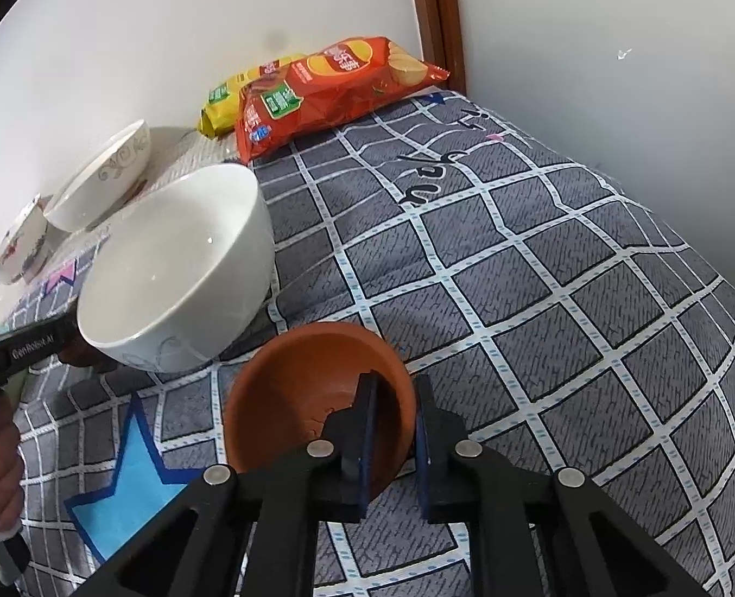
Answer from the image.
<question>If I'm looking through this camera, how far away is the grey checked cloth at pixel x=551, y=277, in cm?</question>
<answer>14.1 centimeters</answer>
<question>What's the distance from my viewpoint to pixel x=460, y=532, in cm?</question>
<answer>9.3 centimeters</answer>
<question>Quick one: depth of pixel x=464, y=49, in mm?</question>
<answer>399 millimeters</answer>
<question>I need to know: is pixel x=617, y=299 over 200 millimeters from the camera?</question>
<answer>no</answer>
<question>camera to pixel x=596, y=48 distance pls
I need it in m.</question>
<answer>0.198 meters</answer>
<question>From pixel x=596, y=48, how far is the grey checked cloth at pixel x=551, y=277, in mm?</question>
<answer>277 millimeters</answer>
